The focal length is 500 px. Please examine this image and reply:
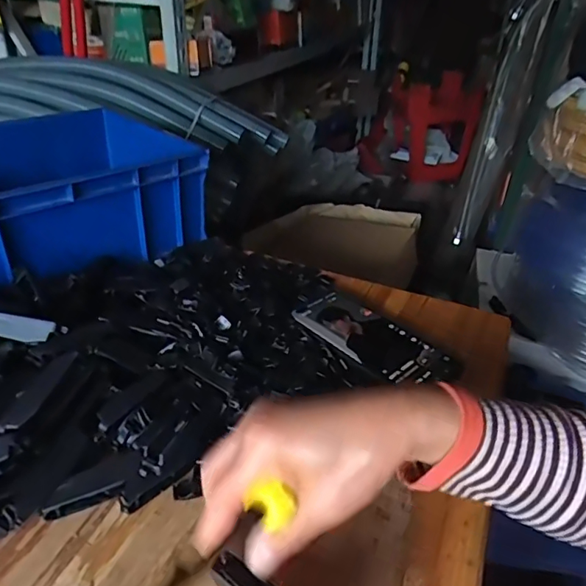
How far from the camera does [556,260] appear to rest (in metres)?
0.877

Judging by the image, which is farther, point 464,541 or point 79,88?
point 79,88

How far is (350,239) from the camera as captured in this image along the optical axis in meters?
1.180

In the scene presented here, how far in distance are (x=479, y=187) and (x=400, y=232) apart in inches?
12.11

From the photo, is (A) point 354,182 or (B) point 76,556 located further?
(A) point 354,182

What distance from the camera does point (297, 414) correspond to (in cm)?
25.9

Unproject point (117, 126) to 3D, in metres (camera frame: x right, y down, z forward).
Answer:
(-0.260, -0.247, 0.748)

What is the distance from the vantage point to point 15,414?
0.333 m

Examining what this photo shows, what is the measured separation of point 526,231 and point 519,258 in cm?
5.4

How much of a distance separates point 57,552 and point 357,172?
2.082m

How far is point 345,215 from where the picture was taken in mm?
1284

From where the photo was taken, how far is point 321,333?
1.605ft

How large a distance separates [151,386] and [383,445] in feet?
0.699

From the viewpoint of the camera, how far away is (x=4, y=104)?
36.25 inches

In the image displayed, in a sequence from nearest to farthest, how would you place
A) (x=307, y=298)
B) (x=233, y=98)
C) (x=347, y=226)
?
(x=307, y=298) < (x=347, y=226) < (x=233, y=98)

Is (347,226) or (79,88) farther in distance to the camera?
(347,226)

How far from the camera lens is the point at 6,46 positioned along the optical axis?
1.217 m

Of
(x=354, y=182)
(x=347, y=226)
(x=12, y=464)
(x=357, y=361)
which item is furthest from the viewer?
(x=354, y=182)

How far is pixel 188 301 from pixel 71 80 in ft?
2.276

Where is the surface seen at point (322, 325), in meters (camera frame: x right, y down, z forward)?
(0.029, 0.032, 0.499)

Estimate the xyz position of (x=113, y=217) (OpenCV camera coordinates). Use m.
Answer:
(-0.201, -0.085, 0.566)

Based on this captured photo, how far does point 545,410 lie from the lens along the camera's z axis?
0.971ft

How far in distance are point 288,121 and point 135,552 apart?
5.599 ft
